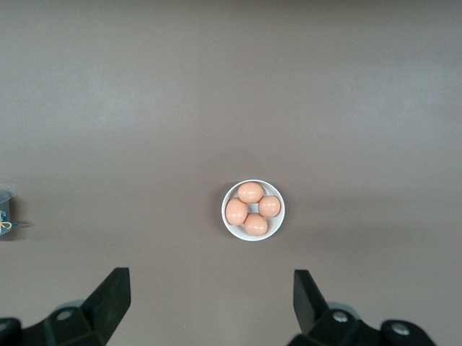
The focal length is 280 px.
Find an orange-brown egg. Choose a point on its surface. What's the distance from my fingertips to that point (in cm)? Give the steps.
Where the fingertips would meet: at (214, 275), depth ~ 16.4 cm
Orange-brown egg: at (255, 225), depth ~ 53.7 cm
Forward = object depth - fingertip depth = 53.7 - 16.4 = 37.3 cm
Right of the fingertips ~ 5.5 cm
Down from the fingertips ~ 3.9 cm
Straight-line distance = sqrt(forward**2 + right**2 + down**2) = sqrt(37.3**2 + 5.5**2 + 3.9**2) = 37.9 cm
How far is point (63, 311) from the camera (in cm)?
10.5
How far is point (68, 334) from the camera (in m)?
0.10
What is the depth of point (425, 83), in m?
0.54
